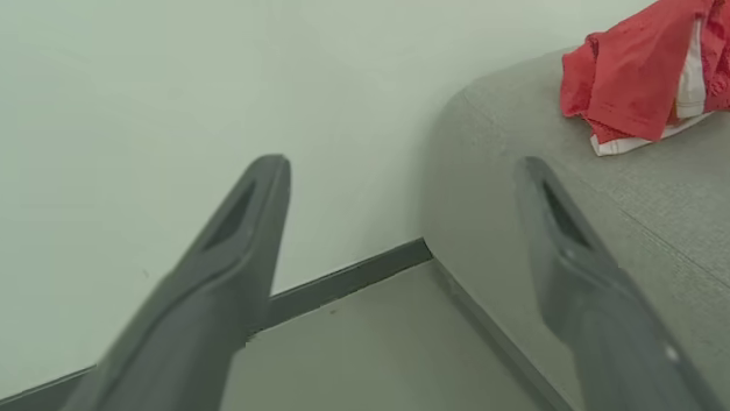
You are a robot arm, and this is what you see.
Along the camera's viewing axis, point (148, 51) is 55cm out.
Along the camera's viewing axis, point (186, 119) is 60cm out.
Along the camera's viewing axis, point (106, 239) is 63cm out.
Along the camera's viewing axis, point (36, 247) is 60cm out.
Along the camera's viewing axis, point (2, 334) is 64cm out.
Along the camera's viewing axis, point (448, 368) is 74cm out.
